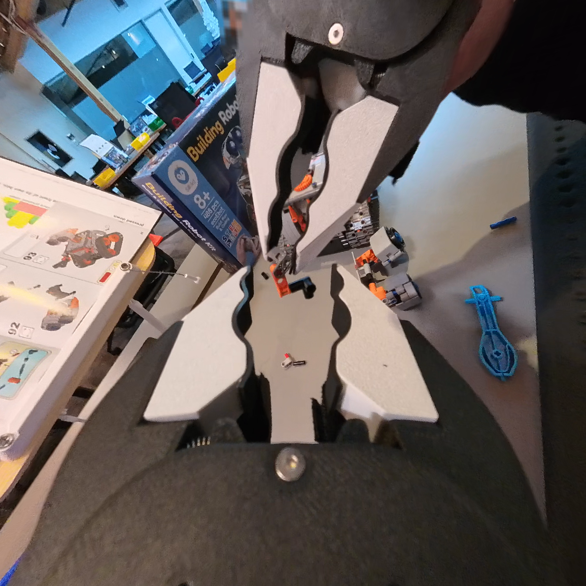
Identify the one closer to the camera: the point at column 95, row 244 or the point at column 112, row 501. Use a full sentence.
Between the point at column 95, row 244 and the point at column 112, row 501, the one closer to the camera is the point at column 112, row 501.

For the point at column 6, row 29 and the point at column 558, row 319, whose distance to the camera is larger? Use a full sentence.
Of the point at column 6, row 29 and the point at column 558, row 319, the more remote from the camera is the point at column 6, row 29.

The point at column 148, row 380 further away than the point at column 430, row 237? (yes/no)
no

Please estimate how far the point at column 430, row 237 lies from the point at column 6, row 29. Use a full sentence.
The actual distance between the point at column 430, row 237 and the point at column 6, row 29 is close to 791.6cm.

